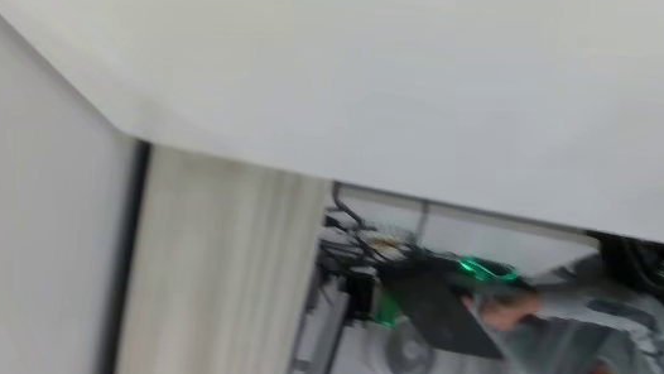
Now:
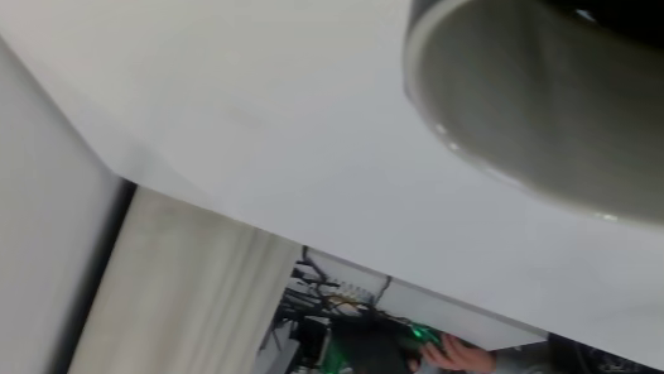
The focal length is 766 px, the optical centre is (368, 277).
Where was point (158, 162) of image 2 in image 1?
[165, 112]
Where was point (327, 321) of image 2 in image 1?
[373, 270]
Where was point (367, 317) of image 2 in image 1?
[412, 259]
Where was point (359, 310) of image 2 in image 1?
[402, 252]
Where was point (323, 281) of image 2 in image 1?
[360, 226]
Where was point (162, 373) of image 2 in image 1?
[211, 332]
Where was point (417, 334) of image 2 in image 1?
[466, 267]
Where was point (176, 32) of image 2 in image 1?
out of view
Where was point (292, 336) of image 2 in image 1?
[340, 289]
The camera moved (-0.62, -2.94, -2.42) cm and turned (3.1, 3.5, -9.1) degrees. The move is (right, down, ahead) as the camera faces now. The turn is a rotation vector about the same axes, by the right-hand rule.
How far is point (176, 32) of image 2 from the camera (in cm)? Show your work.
In image 1: out of view, so can't triangulate
Depth by eye ≈ 36.6 cm
